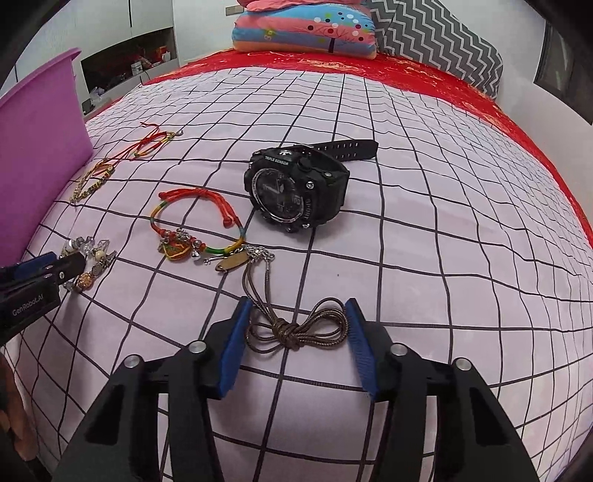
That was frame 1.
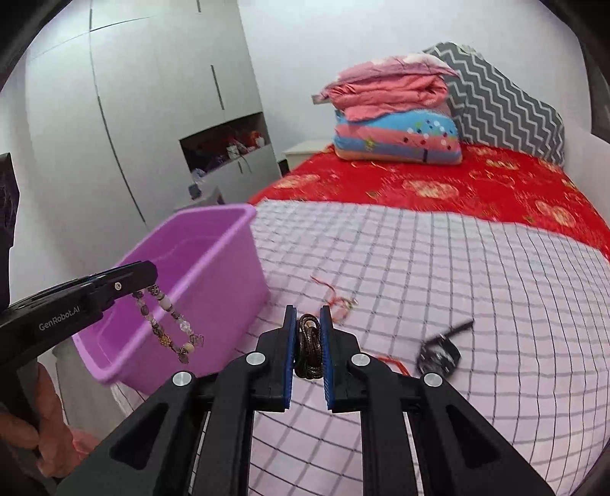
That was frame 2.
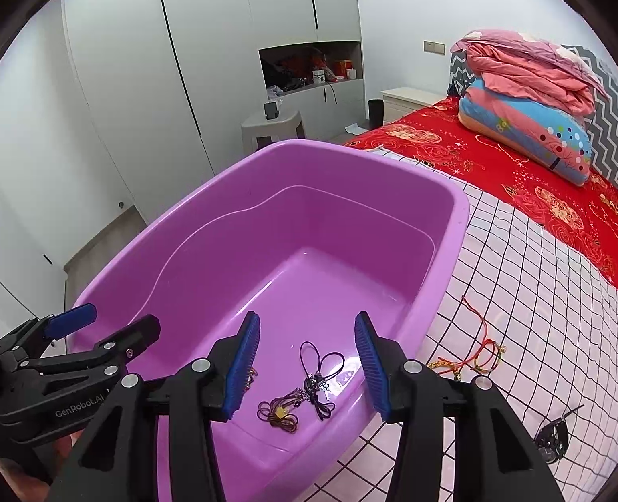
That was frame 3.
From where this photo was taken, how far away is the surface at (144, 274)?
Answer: 221 mm
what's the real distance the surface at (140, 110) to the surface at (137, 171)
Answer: 353 mm
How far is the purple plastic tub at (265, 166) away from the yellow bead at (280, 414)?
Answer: 310 mm
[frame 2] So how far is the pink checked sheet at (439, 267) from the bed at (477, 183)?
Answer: 617 mm
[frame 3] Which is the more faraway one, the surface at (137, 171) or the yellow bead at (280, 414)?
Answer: the surface at (137, 171)
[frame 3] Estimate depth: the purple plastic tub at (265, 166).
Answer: 302 mm
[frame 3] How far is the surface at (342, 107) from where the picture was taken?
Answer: 1854 mm
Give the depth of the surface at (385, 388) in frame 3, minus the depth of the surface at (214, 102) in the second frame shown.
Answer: -1482 mm
